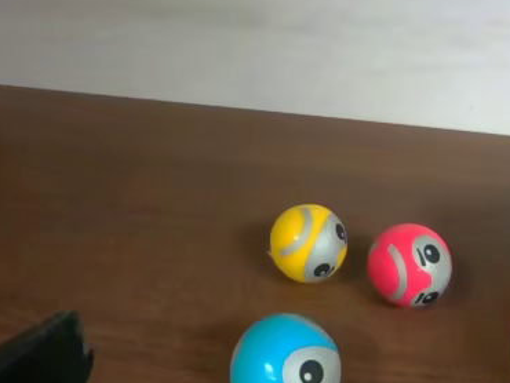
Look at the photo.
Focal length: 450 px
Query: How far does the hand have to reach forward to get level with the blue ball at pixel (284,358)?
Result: Around 87 mm
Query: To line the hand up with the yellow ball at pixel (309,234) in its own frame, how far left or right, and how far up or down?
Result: 2 mm right and 109 mm down
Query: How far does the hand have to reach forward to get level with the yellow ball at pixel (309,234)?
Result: Around 198 mm
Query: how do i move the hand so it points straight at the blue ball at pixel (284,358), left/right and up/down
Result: 10 mm left and 108 mm down
